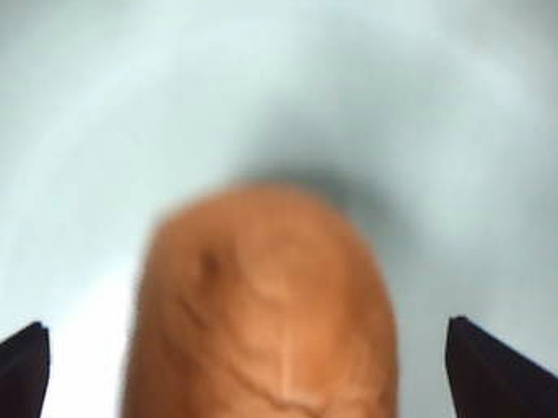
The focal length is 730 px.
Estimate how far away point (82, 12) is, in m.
0.163
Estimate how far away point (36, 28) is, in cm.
16.2
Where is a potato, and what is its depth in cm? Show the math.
Pixel: (259, 384)
Edge pixels: (126, 372), (397, 372)
Size in the image = 397 - 126 = 271 px
Physical size: about 4.7 cm
Distance from the camera = focal length * physical size / size in the image = 730 * 4.7 / 271 = 12.7 cm
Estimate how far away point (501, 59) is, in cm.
15.9
